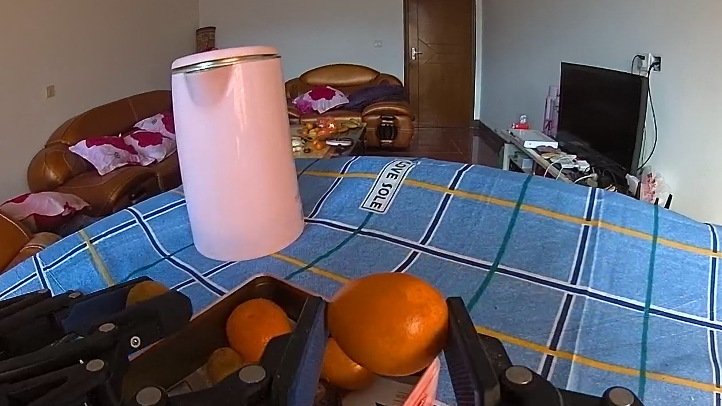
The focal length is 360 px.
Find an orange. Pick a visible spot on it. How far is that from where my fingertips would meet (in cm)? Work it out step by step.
Where the fingertips would meet: at (384, 312), depth ≈ 12.9 cm
Orange: at (388, 321), depth ≈ 10.0 cm
Ahead = object depth - fingertip depth = 10.0 - 12.9 = -2.9 cm
Right of the fingertips ≈ 0.1 cm
Down from the fingertips ≈ -0.6 cm
Total distance = √(ahead² + right² + down²) = √((-2.9)² + 0.1² + (-0.6)²) = 3.0 cm
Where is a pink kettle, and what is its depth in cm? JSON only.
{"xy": [228, 94], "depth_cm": 29.0}
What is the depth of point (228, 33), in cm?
370.7
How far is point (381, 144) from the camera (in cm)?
326.0
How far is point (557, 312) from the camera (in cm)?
26.5
